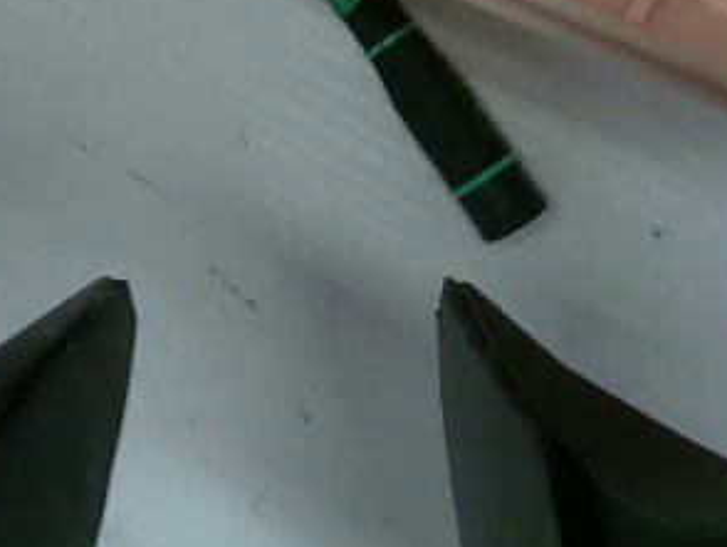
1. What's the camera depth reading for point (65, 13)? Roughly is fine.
9 inches
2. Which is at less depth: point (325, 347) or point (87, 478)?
point (87, 478)
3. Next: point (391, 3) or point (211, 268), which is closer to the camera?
point (391, 3)
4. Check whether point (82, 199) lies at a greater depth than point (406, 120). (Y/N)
Y
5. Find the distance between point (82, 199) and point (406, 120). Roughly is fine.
4 inches
